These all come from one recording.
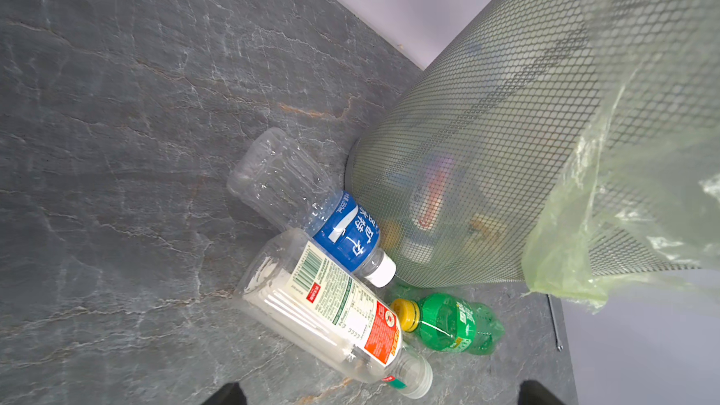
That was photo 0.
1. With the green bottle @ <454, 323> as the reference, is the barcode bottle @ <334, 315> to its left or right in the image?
Left.
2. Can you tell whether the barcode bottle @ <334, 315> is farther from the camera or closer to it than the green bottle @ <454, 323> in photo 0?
Closer.
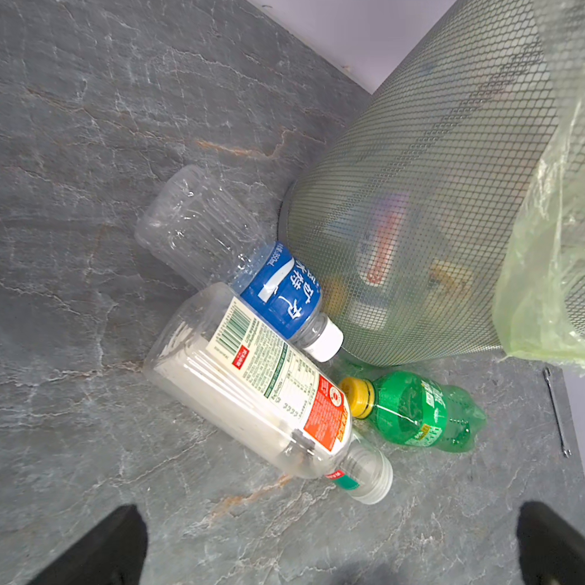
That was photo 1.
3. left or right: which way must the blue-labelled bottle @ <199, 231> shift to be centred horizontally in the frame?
Right.
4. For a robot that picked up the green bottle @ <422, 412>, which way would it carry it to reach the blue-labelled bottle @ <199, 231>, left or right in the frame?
Left.
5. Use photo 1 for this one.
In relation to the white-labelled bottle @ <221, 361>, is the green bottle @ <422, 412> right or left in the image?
Right.
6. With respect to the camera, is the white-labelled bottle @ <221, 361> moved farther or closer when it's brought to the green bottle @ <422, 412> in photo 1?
Farther.
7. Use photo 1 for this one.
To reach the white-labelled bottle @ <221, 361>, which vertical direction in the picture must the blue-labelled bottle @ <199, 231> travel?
Down.
